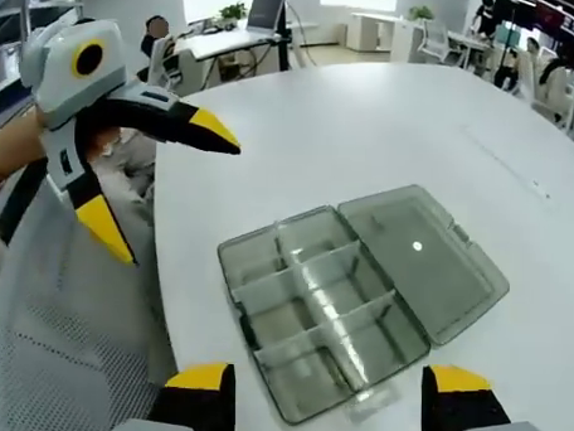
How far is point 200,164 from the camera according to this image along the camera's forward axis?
0.41 metres

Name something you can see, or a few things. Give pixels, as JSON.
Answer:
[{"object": "open clear plastic box", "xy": [272, 319]}]

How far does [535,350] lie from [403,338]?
0.522 ft

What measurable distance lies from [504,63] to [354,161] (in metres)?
4.11

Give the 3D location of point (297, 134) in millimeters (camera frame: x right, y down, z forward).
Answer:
(15, -140, 446)

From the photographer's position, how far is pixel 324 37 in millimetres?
3992

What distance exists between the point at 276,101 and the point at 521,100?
6.525 ft

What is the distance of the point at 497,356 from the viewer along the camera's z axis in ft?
0.54

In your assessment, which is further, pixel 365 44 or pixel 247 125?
pixel 365 44

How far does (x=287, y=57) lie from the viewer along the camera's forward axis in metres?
0.91

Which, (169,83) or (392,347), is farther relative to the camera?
(169,83)

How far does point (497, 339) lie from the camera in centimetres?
17.7

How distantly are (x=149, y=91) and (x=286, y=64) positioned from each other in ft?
2.88

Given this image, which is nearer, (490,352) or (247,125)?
(490,352)

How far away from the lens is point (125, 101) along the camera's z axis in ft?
0.57

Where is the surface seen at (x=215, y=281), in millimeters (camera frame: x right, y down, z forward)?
(-75, 66, 263)

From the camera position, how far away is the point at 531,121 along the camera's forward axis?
0.53 m

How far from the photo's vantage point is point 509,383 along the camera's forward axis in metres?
0.14
